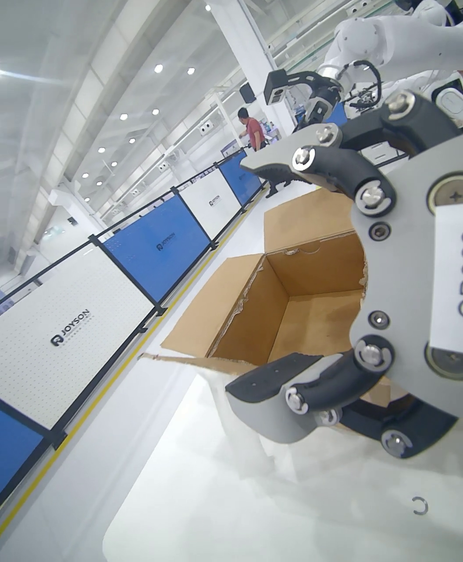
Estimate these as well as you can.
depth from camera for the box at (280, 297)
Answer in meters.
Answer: ~0.55 meters
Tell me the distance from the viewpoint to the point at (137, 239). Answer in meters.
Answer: ~2.52 meters
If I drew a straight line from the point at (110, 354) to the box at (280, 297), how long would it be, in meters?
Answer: ~2.25 meters
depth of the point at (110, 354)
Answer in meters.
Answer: ~2.14 meters
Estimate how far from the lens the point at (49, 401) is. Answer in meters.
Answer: ~1.71 meters
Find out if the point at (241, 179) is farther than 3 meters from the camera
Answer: yes
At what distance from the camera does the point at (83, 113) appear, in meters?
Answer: ~4.40 meters
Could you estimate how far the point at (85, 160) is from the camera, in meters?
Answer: ~5.67 meters
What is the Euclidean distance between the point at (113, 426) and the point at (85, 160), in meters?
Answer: ~6.86 meters
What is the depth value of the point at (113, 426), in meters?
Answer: ~1.49 meters
